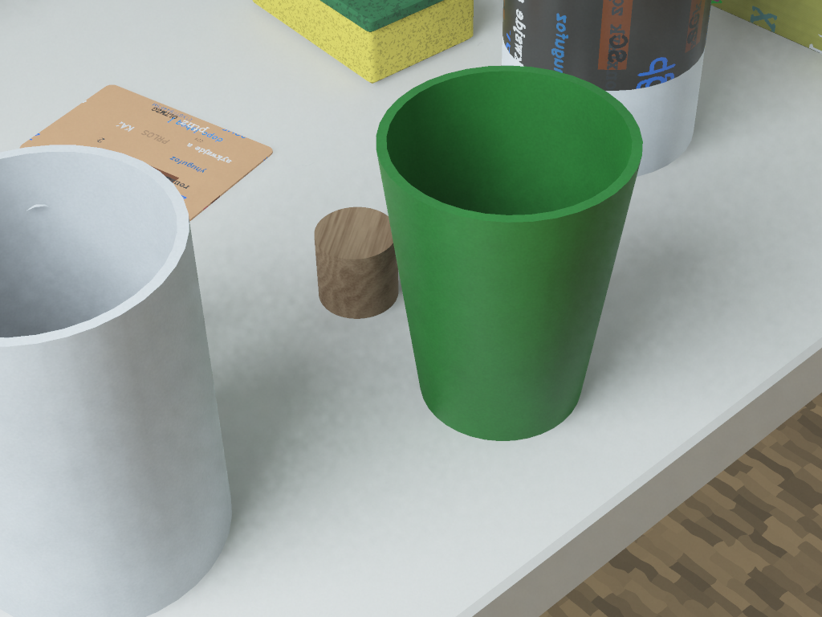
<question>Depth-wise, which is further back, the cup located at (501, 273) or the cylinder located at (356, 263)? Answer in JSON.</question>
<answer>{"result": "cylinder"}</answer>
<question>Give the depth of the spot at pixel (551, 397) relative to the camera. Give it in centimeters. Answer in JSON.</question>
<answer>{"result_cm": 45}</answer>
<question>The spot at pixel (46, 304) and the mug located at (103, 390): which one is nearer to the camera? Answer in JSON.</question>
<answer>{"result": "mug located at (103, 390)"}</answer>
